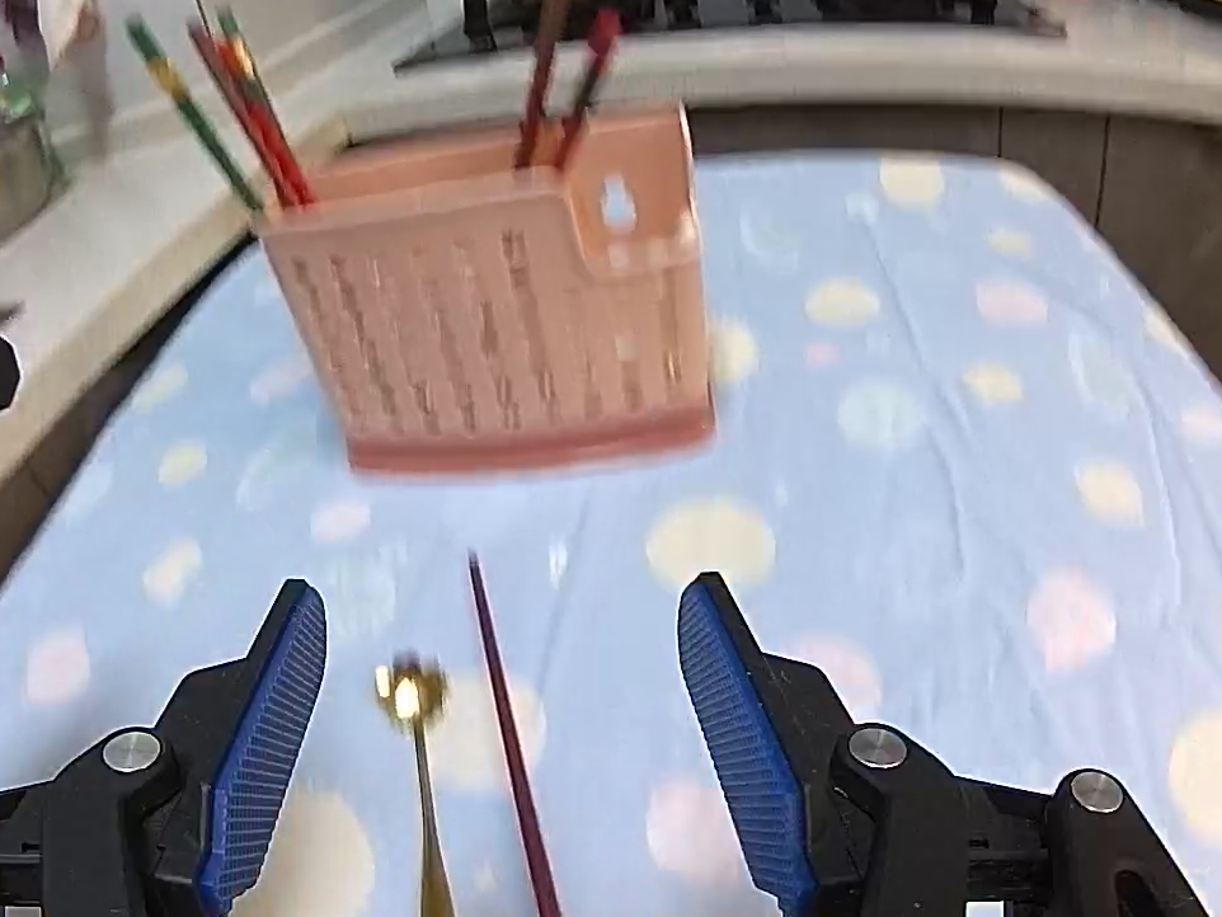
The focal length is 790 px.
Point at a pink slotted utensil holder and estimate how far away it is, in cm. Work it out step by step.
Position in the image: (498, 324)
Endpoints: (297, 328), (702, 268)
Size in pixels = √((702 - 297)² + (328 - 268)²) = 409 px
Physical size ≈ 18.0 cm
Distance from the camera = focal length × physical size / size in pixels = 790 × 18.0 / 409 = 34.8 cm
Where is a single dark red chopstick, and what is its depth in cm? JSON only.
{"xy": [536, 845], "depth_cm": 23.1}
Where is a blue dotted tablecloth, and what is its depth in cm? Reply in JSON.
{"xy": [1006, 438], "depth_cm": 31.8}
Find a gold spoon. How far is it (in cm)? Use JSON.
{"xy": [428, 807], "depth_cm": 25.1}
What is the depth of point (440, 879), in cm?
22.7
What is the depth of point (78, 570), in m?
0.38
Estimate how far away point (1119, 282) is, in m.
0.39
